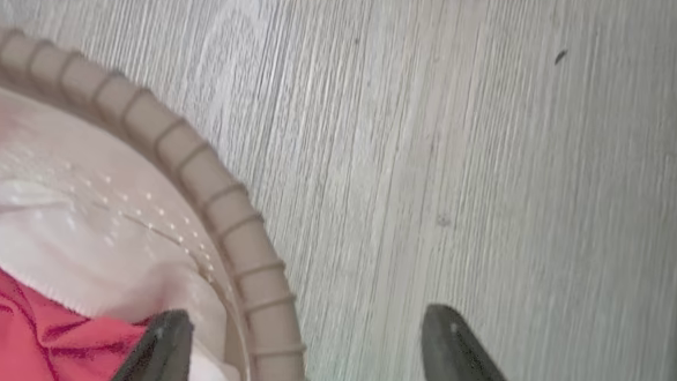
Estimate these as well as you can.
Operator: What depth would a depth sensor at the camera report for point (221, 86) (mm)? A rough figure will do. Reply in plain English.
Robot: Depth: 285 mm.
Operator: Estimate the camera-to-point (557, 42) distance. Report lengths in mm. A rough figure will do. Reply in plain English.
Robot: About 293 mm from the camera.
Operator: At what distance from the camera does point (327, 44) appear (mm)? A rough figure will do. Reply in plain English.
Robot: Point (327, 44) sits about 291 mm away.
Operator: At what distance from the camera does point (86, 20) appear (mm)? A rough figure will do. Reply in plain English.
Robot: That's 291 mm.
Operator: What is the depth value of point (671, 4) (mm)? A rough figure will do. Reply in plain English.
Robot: About 297 mm from the camera.
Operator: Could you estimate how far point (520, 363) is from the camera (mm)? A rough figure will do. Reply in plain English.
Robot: Roughly 261 mm from the viewpoint.
